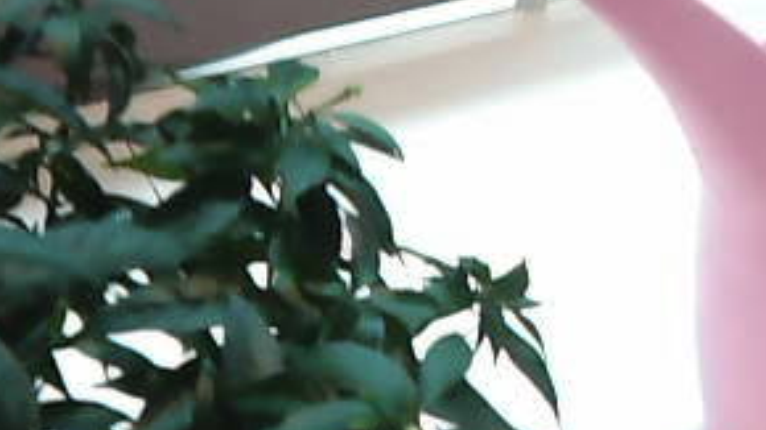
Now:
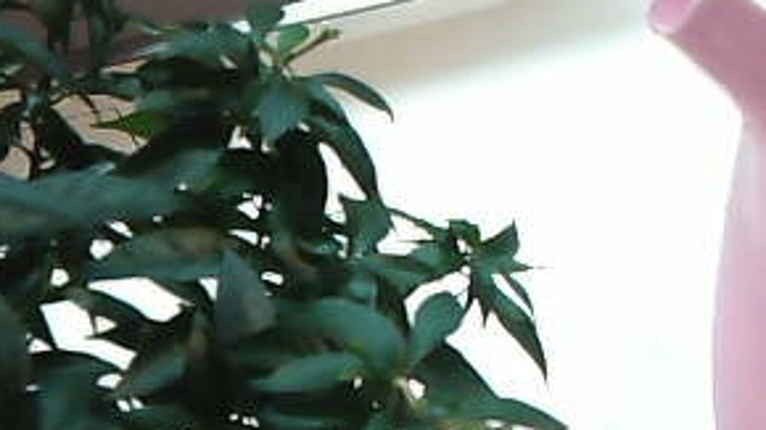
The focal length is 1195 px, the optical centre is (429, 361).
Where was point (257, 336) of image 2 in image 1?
[265, 382]
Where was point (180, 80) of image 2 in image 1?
[202, 133]
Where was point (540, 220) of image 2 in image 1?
[548, 250]
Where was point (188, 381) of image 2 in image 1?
out of view
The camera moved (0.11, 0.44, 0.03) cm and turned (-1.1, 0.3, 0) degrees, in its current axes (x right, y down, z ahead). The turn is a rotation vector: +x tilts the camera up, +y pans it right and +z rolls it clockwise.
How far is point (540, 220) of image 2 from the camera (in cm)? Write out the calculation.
Match in image 1: (548, 250)
Lens distortion: small
Without the rotation = (548, 250) rotated by (1.1, -0.3, 0) degrees = (542, 227)
Shift in y = 227 − 220 = 7 px, too small to triangulate
Depth by eye ≈ 67.6 cm
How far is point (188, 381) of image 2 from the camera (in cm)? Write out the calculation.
Match in image 1: out of view, so can't triangulate
Depth by eye ≈ 19.4 cm
